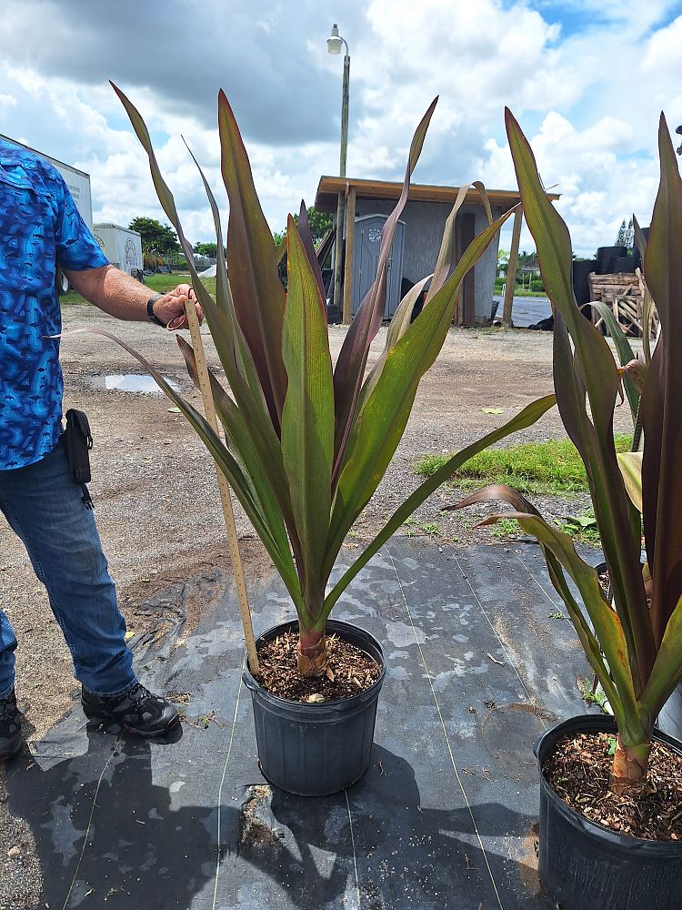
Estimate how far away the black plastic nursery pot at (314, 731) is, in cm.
127.0
